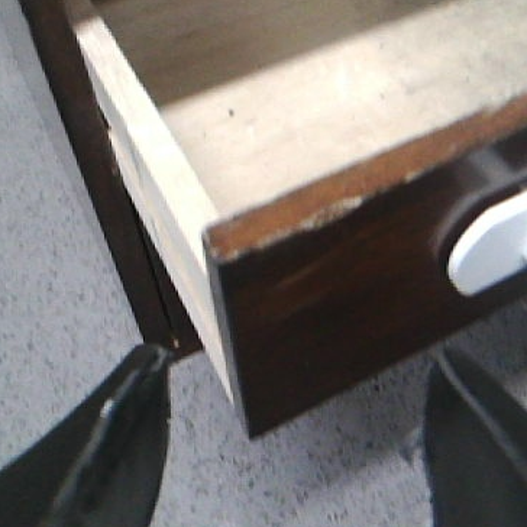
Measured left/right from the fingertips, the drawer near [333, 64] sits 2 centimetres right.
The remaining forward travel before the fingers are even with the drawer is 19 centimetres.
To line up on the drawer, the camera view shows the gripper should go up.
